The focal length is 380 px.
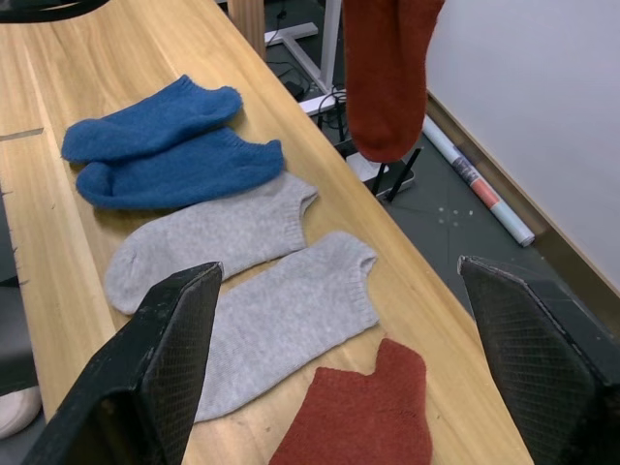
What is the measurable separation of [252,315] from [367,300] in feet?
0.285

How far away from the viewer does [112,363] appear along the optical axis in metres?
0.061

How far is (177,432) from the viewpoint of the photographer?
7.0 cm

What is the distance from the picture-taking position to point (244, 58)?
468 millimetres

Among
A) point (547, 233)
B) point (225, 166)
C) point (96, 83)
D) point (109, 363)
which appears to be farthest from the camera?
point (547, 233)

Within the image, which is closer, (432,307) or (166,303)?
(166,303)

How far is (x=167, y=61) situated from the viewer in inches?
18.26

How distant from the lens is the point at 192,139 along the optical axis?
38.2cm

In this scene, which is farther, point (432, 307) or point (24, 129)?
point (24, 129)

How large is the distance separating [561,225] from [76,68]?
1129 millimetres

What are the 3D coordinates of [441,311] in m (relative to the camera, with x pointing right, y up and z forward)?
(0.098, -0.062, 0.284)

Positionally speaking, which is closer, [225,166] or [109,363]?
[109,363]

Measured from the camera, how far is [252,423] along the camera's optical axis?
24.3cm

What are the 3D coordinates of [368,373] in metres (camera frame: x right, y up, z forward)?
(0.039, -0.100, 0.259)

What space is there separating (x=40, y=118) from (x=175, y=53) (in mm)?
175

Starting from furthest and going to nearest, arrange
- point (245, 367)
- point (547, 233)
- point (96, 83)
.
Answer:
point (547, 233) > point (96, 83) > point (245, 367)

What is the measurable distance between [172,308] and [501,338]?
72 millimetres

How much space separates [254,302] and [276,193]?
4.19 inches

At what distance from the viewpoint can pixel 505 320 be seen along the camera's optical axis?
82mm

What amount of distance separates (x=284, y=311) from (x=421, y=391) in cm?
10.9

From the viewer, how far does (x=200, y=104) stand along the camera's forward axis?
0.408 m

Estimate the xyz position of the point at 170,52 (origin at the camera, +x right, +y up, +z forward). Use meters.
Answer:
(-0.180, 0.226, 0.474)

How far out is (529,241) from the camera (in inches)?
41.24
